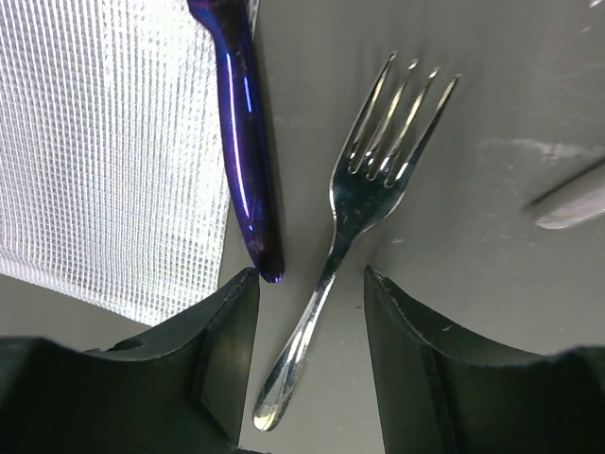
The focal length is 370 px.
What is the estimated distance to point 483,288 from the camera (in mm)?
144

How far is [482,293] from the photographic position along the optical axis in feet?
0.475

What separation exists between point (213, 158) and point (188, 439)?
10.0cm

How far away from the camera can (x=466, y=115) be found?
121 mm

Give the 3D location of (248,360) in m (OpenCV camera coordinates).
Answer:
(-0.020, 0.045, 0.125)

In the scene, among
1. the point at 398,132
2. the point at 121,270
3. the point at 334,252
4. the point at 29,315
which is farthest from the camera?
the point at 29,315

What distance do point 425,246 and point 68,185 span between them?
15.5 centimetres

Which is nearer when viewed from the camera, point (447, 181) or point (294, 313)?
point (447, 181)

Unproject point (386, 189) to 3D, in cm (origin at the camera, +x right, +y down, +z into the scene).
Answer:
(2.9, -1.4, 13.5)

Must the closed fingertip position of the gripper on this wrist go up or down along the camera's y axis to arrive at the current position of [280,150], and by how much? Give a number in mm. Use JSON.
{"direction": "up", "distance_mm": 48}

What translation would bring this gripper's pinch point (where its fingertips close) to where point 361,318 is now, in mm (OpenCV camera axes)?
(23, 20, 11)

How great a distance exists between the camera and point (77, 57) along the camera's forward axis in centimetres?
13.8

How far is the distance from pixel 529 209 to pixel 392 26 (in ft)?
0.255

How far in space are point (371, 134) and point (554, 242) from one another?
0.076m

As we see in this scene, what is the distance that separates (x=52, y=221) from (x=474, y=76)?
0.188 meters

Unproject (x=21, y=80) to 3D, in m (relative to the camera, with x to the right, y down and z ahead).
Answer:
(-0.114, -0.059, 0.146)

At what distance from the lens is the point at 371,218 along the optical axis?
13.9 centimetres

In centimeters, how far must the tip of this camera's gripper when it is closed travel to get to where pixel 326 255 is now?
1.1

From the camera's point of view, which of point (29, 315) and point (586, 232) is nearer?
point (586, 232)

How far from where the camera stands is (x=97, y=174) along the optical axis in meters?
0.157

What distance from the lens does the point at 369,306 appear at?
0.438 feet

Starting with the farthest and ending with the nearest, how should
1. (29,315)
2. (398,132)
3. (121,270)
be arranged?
(29,315) > (121,270) > (398,132)

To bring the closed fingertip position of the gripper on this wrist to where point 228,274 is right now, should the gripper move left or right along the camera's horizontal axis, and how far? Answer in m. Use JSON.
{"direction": "left", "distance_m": 0.036}

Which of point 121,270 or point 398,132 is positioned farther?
point 121,270

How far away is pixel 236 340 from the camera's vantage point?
107 mm

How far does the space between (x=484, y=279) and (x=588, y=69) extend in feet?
0.252

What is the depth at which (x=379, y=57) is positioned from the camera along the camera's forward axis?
119 millimetres
